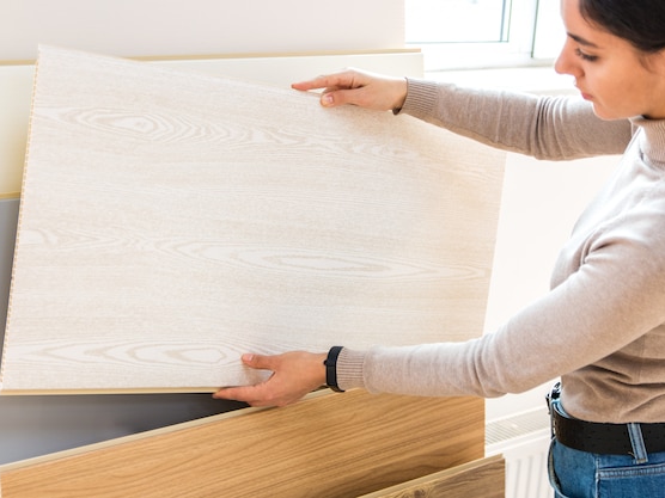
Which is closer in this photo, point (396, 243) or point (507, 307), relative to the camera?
point (396, 243)

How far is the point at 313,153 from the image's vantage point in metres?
1.40

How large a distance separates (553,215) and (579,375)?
985 mm

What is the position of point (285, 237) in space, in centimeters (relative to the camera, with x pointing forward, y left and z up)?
(138, 8, 2)

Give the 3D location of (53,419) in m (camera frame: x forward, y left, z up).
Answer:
(1.31, 0.44, -0.27)

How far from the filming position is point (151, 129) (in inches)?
48.8

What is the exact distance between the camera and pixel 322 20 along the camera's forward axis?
1.63m

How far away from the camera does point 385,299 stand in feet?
4.95

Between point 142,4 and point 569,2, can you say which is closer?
point 569,2

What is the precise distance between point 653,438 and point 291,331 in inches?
23.3

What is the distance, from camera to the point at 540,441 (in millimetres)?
2186

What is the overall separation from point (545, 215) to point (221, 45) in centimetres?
107

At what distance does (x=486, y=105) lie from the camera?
150cm

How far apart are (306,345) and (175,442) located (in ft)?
0.91

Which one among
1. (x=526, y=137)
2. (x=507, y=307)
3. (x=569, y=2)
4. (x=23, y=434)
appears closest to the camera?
(x=569, y=2)

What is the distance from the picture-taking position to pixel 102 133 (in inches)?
47.3

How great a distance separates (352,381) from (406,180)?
1.30ft

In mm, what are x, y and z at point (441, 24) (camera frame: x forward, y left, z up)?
(2477, -323, 664)

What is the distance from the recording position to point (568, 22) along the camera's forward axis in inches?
43.3

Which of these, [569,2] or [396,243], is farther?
[396,243]

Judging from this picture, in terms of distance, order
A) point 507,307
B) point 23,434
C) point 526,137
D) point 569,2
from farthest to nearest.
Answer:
point 507,307, point 526,137, point 23,434, point 569,2

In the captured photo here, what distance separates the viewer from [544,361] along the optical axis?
1.16 meters

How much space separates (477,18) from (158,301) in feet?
5.41
